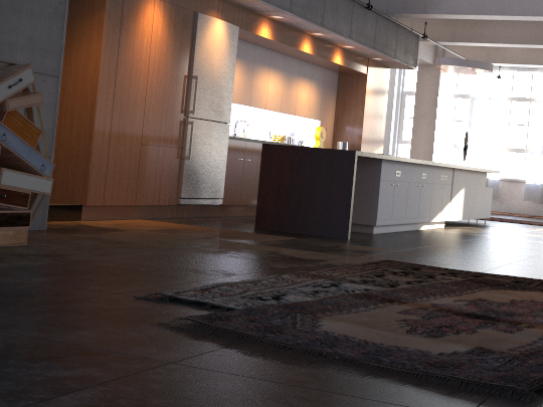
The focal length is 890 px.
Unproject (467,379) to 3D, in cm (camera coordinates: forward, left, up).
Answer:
(321, -71, -64)

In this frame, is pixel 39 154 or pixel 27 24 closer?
pixel 39 154

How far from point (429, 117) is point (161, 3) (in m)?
11.5

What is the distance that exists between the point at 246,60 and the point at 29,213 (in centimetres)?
652

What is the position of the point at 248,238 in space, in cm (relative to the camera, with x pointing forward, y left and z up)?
(876, 21, -34)

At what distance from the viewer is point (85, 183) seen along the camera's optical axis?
929 centimetres

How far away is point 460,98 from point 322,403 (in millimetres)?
21006

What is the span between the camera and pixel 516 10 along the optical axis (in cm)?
1387

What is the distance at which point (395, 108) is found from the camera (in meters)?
23.8

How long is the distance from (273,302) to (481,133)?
744 inches

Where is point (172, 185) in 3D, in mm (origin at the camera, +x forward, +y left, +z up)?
(10563, 1130, 216)

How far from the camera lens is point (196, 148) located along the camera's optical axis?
35.5ft

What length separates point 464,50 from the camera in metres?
20.1

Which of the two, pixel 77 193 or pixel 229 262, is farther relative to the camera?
pixel 77 193

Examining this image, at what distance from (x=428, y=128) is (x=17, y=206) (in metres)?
14.9

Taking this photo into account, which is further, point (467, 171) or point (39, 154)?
point (467, 171)

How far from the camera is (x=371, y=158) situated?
1065cm

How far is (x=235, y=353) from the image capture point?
3.57m

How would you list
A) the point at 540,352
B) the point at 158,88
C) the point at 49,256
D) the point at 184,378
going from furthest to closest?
1. the point at 158,88
2. the point at 49,256
3. the point at 540,352
4. the point at 184,378

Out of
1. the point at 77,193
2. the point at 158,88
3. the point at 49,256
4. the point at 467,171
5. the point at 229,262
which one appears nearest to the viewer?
the point at 49,256

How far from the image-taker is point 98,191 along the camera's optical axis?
9.41 m

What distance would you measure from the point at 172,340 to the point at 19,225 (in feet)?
10.9

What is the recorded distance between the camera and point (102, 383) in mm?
2999
